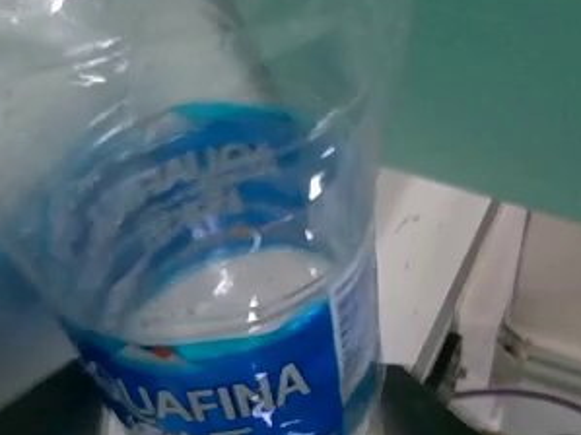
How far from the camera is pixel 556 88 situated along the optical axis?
0.150m

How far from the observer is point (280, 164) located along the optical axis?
0.373 ft

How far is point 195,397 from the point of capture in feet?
0.360

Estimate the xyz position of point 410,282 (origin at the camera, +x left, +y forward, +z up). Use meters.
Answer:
(-0.065, 0.413, -0.036)

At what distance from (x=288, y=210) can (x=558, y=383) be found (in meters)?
0.817

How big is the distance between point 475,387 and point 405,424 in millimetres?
672

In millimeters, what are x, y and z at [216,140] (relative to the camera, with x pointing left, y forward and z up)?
(11, 115, 11)

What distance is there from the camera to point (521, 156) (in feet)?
0.562

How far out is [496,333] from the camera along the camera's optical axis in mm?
799

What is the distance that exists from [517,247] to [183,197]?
707 millimetres

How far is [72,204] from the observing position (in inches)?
4.65

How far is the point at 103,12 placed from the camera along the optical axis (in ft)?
0.454

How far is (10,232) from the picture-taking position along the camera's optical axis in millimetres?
131

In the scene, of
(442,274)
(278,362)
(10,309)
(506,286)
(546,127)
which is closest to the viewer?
(278,362)

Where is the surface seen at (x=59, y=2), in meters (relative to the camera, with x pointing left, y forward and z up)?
(0.038, 0.129, 0.035)

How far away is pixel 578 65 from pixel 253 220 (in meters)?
0.072

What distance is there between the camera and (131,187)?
0.114 meters

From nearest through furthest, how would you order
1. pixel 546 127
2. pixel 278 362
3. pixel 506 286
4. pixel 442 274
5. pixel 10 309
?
pixel 278 362
pixel 10 309
pixel 546 127
pixel 442 274
pixel 506 286

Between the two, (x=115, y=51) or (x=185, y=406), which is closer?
(x=185, y=406)

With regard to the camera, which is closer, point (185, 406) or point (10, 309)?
point (185, 406)

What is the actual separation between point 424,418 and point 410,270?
0.301 metres

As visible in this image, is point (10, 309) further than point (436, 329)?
No
